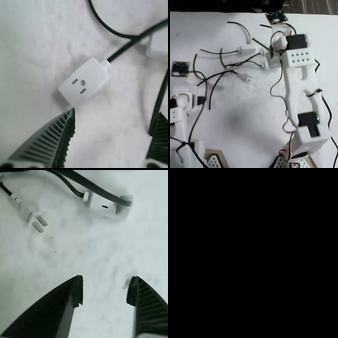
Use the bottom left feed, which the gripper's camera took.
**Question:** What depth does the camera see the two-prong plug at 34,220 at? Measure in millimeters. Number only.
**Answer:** 237

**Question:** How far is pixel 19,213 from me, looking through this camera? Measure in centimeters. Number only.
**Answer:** 24.0

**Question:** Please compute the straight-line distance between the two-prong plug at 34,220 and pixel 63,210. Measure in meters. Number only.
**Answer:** 0.036

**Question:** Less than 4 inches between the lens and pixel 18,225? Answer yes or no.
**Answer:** No

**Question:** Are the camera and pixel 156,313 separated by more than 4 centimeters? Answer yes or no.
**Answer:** Yes

